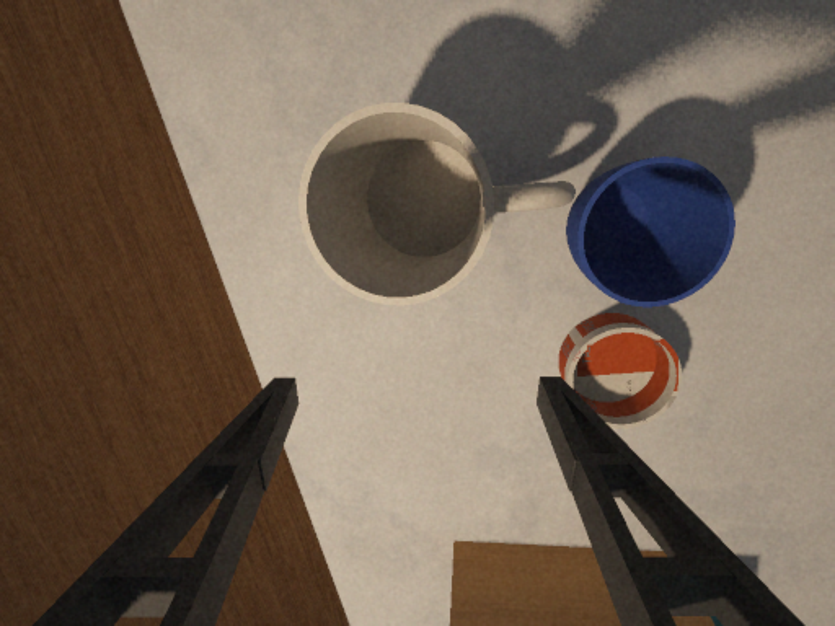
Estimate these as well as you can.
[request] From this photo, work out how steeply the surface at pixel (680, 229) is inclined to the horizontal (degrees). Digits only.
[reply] 81
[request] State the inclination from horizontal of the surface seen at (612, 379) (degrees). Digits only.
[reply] 0
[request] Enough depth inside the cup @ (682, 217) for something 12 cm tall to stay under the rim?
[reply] No.
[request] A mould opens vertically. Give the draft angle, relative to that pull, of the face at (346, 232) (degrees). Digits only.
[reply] 0
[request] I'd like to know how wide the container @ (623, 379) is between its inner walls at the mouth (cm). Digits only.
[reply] 5
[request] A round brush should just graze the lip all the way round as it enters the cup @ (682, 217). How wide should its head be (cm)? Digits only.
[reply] 6
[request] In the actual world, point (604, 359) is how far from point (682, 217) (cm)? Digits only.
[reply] 9
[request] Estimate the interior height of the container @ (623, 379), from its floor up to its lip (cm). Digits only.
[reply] 3
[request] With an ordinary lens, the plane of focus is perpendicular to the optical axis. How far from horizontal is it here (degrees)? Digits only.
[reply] 16
